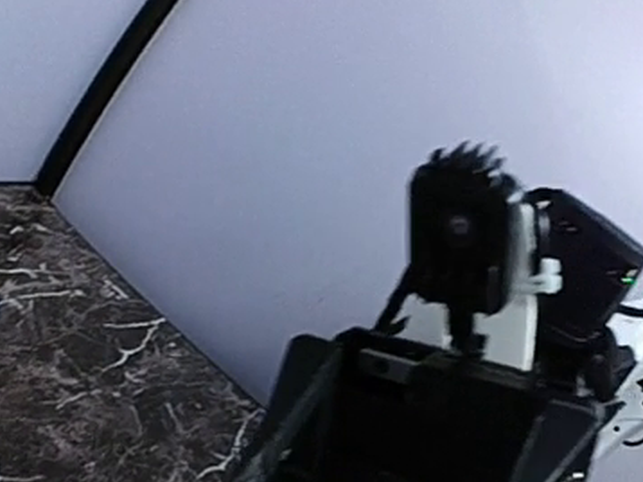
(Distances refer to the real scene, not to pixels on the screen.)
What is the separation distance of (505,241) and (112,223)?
2.652 ft

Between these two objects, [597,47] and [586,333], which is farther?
[597,47]

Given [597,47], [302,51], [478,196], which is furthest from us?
[302,51]

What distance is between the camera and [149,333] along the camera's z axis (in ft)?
2.446

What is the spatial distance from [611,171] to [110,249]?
28.22 inches

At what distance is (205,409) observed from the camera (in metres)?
0.688

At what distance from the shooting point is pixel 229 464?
2.058 ft

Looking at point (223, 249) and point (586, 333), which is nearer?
point (586, 333)

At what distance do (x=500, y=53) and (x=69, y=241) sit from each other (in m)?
0.615

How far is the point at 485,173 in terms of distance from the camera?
0.188 m

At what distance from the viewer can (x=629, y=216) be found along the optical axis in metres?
0.698

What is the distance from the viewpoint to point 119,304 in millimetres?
755

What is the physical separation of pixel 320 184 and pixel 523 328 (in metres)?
0.570

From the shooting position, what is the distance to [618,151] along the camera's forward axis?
0.698 metres

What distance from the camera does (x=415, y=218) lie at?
0.209m

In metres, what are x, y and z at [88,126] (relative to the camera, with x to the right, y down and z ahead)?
(-0.359, -0.178, 0.898)

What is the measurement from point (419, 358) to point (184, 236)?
678mm

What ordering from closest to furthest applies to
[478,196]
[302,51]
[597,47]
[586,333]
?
1. [478,196]
2. [586,333]
3. [597,47]
4. [302,51]

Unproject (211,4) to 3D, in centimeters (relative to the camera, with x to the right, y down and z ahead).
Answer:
(-16.5, -34.0, 84.3)

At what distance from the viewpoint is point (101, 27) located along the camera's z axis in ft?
2.649

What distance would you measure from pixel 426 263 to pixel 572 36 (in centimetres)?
62.4

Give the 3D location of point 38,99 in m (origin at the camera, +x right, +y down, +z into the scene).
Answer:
(-0.399, -0.201, 0.795)

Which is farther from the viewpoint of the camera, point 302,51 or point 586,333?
point 302,51
